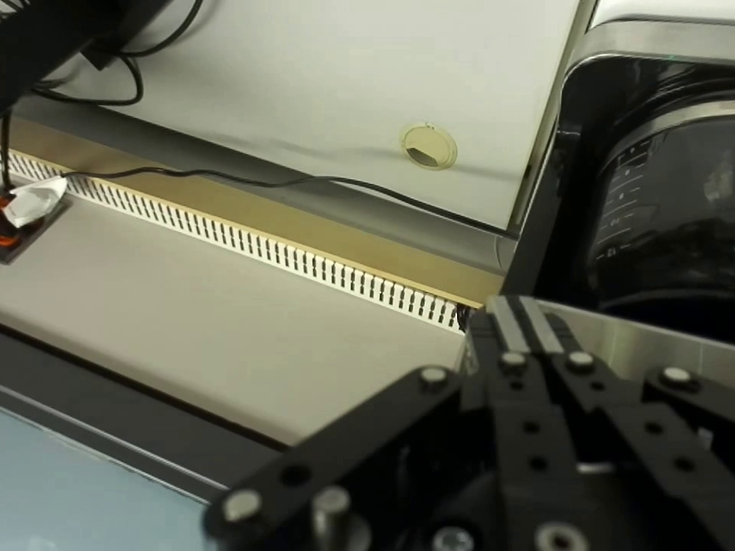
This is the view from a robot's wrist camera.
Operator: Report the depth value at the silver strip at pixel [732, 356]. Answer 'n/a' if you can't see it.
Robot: 17.0 cm
